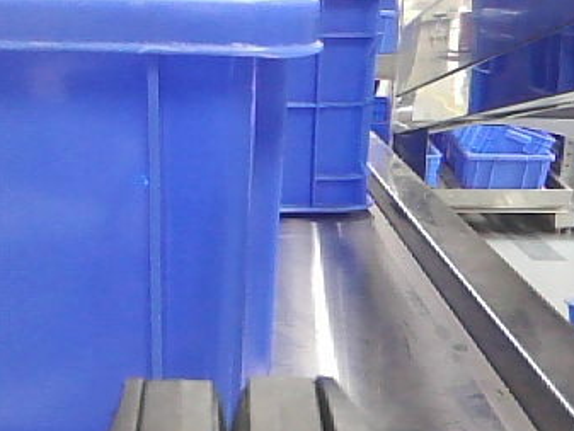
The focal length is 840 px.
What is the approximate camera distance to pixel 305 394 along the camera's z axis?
0.104 meters

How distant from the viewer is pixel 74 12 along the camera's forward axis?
7.75 inches

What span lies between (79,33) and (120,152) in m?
0.033

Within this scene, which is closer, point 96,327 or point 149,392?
point 149,392

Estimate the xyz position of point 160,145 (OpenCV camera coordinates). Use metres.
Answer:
(-0.033, -0.018, 0.217)

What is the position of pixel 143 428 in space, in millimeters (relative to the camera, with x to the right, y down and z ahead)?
(-16, 24, 96)

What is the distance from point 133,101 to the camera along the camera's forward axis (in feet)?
0.699

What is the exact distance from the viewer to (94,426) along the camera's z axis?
0.237m

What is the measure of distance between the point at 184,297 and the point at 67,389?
1.69 inches

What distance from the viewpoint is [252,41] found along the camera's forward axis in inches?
7.85

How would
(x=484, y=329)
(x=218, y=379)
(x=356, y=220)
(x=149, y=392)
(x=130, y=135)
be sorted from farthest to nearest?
(x=356, y=220) > (x=484, y=329) > (x=218, y=379) > (x=130, y=135) > (x=149, y=392)

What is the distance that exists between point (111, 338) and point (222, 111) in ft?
0.230

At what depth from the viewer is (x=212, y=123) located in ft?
0.711

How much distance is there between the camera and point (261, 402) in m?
0.101

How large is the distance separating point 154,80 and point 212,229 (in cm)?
4.3

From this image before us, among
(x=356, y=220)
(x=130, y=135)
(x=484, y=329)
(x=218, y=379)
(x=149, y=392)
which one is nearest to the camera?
(x=149, y=392)

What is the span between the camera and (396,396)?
372 millimetres

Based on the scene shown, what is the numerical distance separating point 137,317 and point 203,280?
21 millimetres

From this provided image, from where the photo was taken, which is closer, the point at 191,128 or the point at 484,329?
the point at 191,128

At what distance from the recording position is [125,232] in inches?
8.78

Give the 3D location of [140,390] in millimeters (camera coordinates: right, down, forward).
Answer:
(-18, 22, 103)
